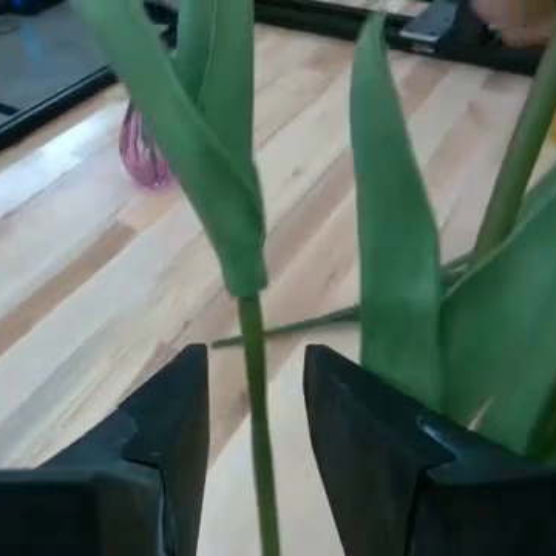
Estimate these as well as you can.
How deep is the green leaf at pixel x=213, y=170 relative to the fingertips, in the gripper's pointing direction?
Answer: 0.009 m
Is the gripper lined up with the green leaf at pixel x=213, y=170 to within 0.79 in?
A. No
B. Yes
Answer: A.
